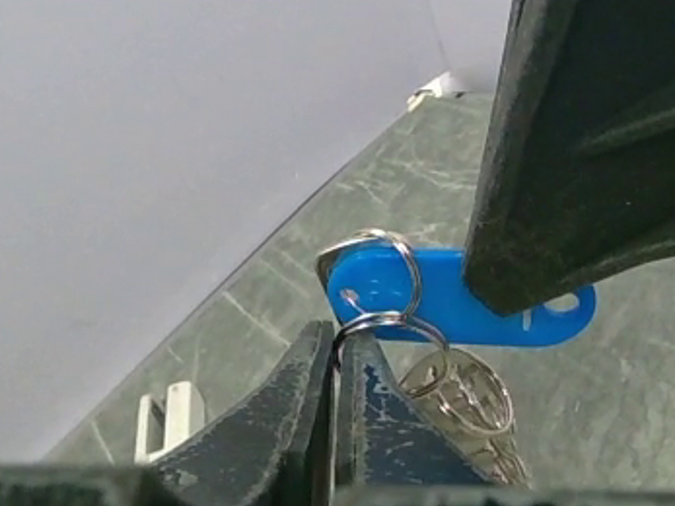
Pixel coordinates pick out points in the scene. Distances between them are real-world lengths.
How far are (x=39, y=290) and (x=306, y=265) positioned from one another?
208 mm

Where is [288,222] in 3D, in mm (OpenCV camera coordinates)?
(-45, -28, 714)

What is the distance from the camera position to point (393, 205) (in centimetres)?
67.3

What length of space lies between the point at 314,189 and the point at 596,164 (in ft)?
2.16

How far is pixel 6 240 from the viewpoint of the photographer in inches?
21.67

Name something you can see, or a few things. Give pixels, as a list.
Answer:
- thin silvery ring (376, 324)

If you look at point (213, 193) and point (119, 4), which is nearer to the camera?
point (119, 4)

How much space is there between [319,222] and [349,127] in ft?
0.44

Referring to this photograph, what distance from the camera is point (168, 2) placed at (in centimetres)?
60.7

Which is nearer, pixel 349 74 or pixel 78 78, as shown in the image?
pixel 78 78

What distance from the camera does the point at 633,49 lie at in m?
0.09

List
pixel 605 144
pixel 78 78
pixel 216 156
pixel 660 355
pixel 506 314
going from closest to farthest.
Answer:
1. pixel 605 144
2. pixel 506 314
3. pixel 660 355
4. pixel 78 78
5. pixel 216 156

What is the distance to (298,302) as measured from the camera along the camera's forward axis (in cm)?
61.1

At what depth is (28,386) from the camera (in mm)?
583

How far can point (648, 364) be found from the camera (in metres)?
0.44

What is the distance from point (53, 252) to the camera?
0.58 m

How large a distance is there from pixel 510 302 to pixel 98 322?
0.54 meters

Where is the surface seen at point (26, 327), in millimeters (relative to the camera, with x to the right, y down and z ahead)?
(-230, 56, 573)
